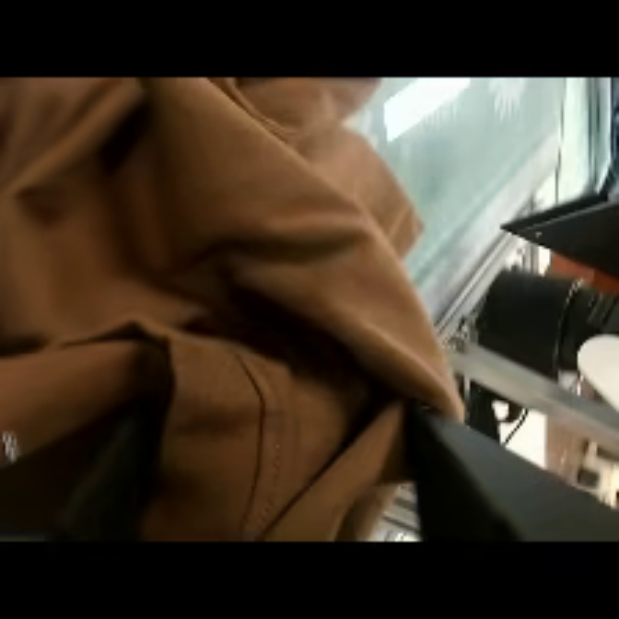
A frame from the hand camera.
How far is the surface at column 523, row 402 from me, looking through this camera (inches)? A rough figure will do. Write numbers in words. Twenty-two inches.
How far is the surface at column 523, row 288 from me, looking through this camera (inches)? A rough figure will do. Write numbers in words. Twenty-four inches.
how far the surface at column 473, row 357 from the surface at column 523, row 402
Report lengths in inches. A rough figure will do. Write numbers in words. Two inches.
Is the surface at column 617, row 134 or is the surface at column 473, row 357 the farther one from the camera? The surface at column 617, row 134.
